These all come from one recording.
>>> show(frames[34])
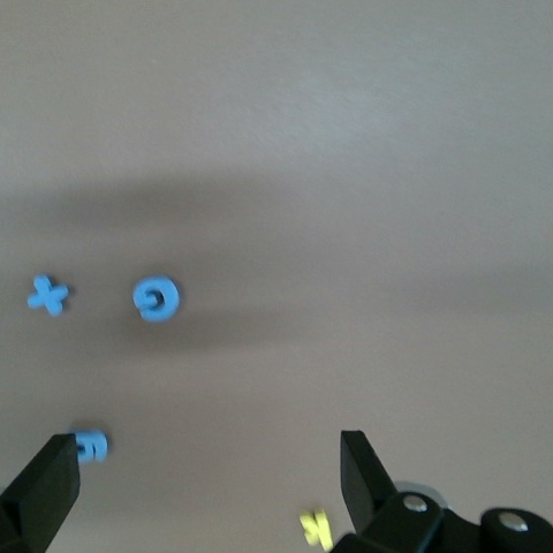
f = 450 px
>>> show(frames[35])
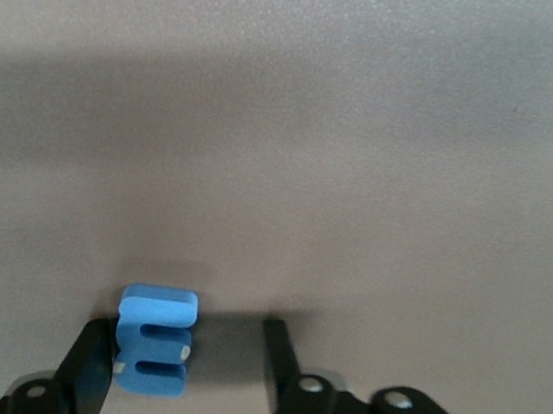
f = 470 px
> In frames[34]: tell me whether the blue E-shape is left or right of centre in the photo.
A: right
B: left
B: left
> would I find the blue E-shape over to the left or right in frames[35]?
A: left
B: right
A: left
